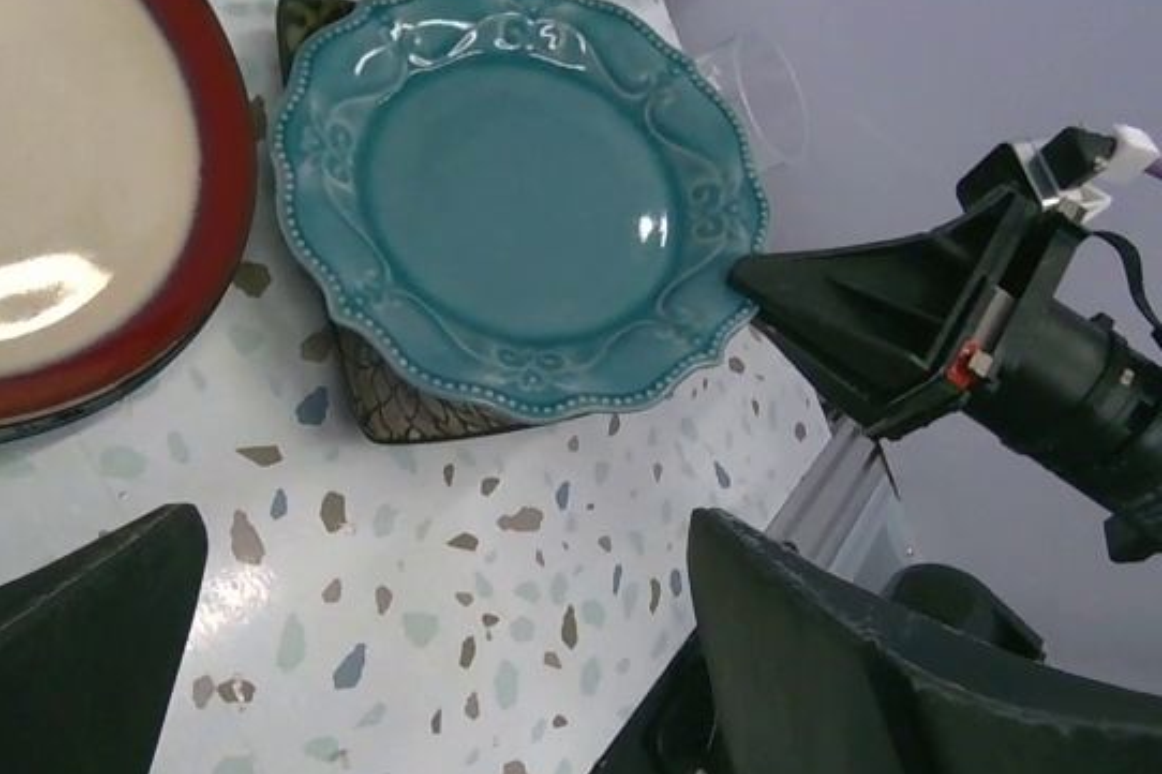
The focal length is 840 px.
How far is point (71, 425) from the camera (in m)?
0.267
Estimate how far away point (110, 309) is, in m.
0.260
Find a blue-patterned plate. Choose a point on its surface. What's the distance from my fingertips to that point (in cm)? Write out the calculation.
Where the fingertips would meet: pixel (443, 529), depth ~ 14.8 cm
Blue-patterned plate: pixel (522, 196), depth ~ 34.4 cm
Forward = object depth - fingertip depth = 34.4 - 14.8 = 19.6 cm
Right of the fingertips ~ 2.1 cm
Down from the fingertips ~ -10.4 cm
Distance = sqrt(forward**2 + right**2 + down**2) = sqrt(19.6**2 + 2.1**2 + (-10.4)**2) = 22.3 cm
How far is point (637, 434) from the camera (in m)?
0.482
